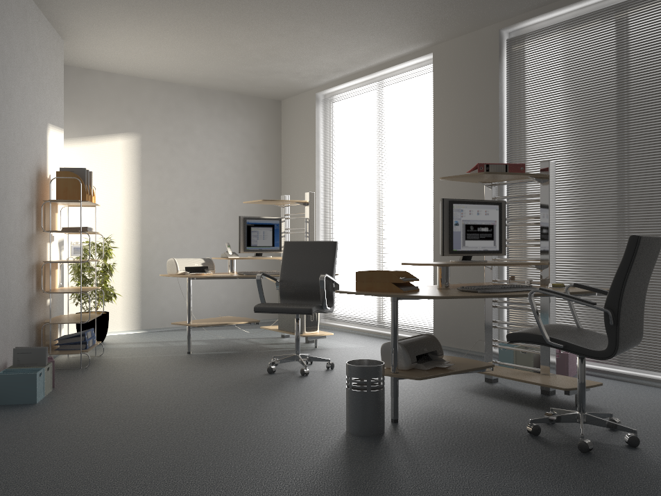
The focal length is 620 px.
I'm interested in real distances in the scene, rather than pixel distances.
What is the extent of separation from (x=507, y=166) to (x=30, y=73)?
3758 mm

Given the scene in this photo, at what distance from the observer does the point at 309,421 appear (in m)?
3.50

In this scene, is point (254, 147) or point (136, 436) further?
point (254, 147)

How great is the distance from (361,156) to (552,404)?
3930 millimetres

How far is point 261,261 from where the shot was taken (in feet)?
26.8

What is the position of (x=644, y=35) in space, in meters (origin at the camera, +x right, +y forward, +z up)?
(2.30, 4.53, 1.56)

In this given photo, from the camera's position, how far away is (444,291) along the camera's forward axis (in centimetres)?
358

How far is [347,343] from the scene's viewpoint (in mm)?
6379

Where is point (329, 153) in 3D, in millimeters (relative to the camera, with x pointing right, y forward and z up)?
(-9, 7757, 1190)

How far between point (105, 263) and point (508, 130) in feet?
14.0

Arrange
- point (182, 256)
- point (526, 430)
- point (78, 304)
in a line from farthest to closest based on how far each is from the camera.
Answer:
point (182, 256)
point (78, 304)
point (526, 430)

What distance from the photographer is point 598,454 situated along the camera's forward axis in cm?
296

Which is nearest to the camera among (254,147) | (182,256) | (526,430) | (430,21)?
(526,430)

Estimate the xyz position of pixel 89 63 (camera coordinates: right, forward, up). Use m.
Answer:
(-2.61, 6.64, 2.00)

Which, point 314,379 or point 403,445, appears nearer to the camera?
point 403,445

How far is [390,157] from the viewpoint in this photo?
22.6 feet

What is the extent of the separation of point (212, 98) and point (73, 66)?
1679mm

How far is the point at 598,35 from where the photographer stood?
4821mm

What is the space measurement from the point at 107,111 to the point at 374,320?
3.84 meters

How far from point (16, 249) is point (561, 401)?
3984 mm

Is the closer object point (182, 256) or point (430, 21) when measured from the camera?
point (430, 21)

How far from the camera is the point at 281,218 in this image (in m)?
6.42

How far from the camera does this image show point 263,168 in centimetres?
820
